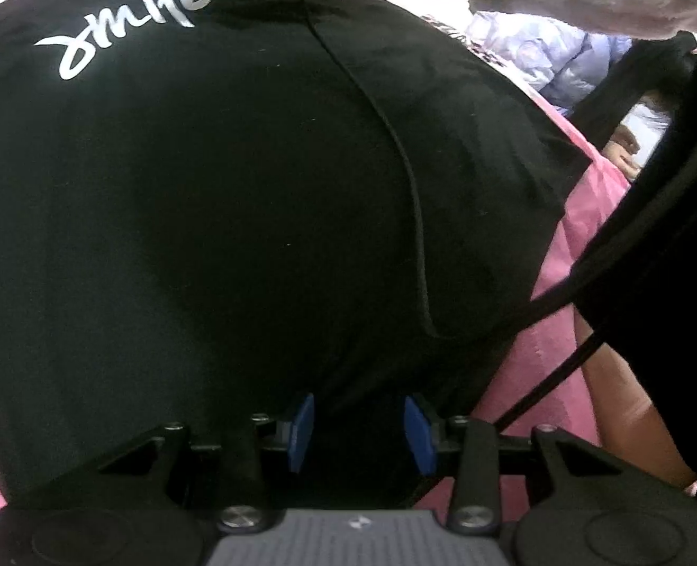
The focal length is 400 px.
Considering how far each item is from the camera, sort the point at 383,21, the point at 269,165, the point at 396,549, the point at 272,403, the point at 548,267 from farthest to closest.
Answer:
the point at 383,21, the point at 548,267, the point at 269,165, the point at 272,403, the point at 396,549

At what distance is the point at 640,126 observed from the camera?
2.382ft

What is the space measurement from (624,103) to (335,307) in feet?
2.482

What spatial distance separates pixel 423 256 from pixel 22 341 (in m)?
0.198

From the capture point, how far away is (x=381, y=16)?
0.306 metres

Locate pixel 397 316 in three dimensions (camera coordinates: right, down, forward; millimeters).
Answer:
(23, 16, 188)

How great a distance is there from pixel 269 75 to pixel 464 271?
171 millimetres

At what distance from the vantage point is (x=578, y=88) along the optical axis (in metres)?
0.637

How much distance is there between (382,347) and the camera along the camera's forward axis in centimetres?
18.0

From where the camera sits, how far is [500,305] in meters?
0.213

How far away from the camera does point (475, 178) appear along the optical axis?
0.243 metres

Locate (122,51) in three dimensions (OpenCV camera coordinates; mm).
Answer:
(-153, -159, 203)

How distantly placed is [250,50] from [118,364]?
0.216m

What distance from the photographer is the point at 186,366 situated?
14.6 cm

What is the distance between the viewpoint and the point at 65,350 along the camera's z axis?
0.130m

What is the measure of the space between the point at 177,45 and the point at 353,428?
26.1cm

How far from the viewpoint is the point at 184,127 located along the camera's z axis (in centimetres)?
19.1

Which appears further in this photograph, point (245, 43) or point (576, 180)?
point (576, 180)

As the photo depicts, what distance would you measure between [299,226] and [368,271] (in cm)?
3.9

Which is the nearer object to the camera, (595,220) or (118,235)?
(118,235)

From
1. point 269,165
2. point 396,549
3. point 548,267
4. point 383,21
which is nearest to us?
point 396,549

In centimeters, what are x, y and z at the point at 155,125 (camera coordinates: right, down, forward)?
(-10.5, -8.7, 18.7)
